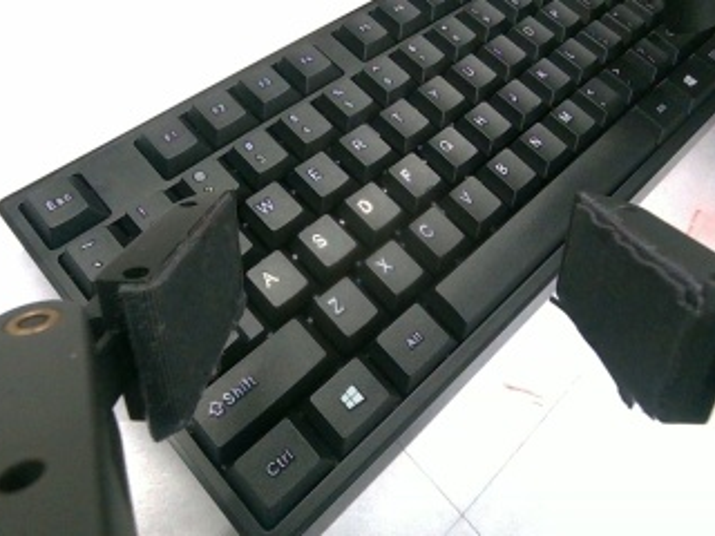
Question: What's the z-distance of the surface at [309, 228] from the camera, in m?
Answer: It's 0.146 metres away.

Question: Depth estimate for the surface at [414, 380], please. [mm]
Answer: I'd estimate 133 millimetres.

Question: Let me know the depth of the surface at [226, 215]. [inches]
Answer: The camera is 4.0 inches from the surface at [226, 215].

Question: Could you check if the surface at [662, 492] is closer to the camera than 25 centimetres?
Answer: Yes

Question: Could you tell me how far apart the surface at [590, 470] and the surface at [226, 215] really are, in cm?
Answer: Just about 12.6 centimetres.

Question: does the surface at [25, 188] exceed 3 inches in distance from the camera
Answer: Yes

